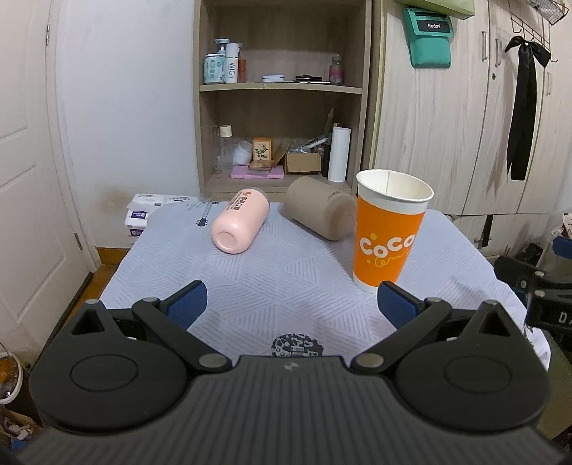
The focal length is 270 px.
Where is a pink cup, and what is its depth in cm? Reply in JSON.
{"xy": [235, 228], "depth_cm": 34.3}
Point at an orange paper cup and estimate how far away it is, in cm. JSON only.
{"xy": [392, 199], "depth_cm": 24.0}
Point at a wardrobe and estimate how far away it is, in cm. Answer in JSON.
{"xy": [443, 128], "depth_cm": 65.5}
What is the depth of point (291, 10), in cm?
71.3
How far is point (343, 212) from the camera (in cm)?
37.8
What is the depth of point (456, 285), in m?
0.316
